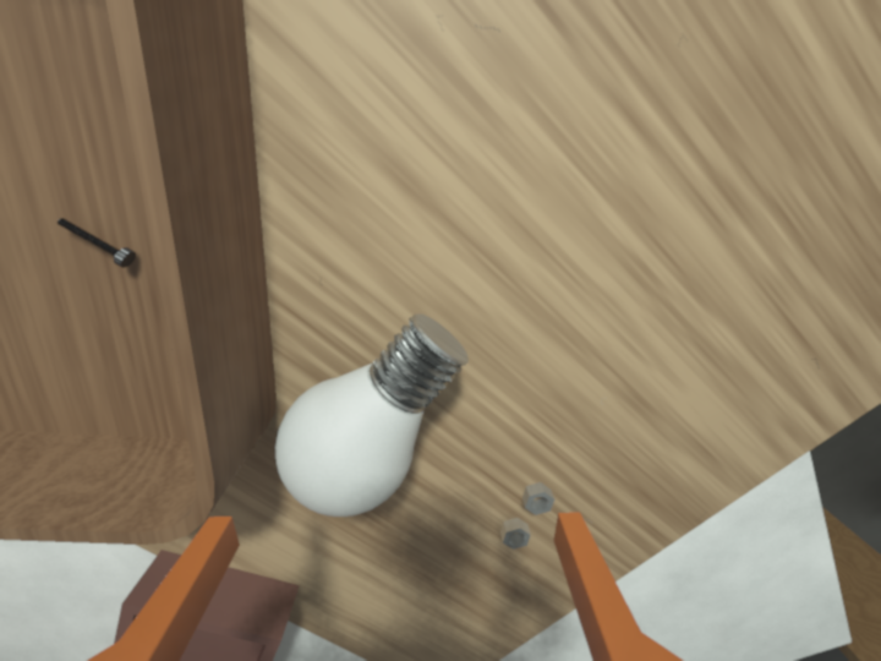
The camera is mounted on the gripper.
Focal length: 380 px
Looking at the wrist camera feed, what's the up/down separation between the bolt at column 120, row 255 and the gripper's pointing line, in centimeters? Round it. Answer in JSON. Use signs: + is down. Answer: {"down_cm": -6}
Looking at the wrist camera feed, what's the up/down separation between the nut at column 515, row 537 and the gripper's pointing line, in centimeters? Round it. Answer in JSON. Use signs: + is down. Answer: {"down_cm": 9}
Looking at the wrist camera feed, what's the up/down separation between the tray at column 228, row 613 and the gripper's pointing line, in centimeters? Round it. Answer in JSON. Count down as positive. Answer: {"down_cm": 11}
